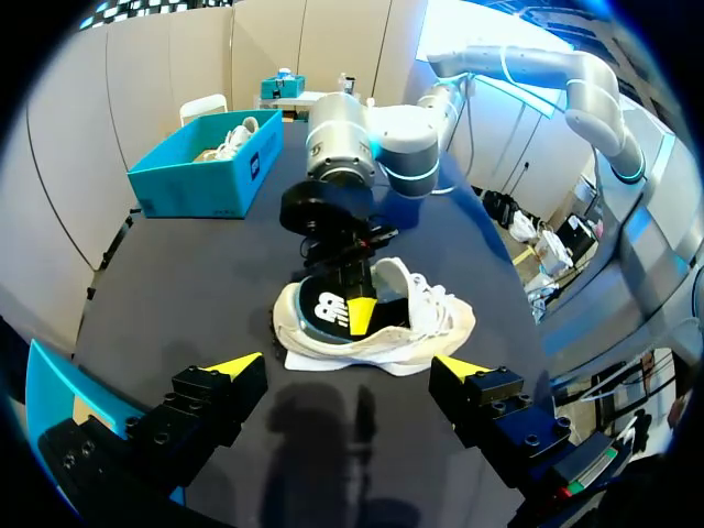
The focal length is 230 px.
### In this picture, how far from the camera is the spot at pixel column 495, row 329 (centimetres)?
36.5 cm.

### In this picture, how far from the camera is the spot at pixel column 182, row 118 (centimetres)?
130.7 cm.

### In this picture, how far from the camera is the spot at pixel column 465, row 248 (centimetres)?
48.7 cm.

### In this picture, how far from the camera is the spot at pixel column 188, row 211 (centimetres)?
41.5 cm.

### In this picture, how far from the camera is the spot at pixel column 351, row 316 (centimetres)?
23.4 cm.

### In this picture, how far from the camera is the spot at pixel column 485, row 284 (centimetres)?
43.0 cm.

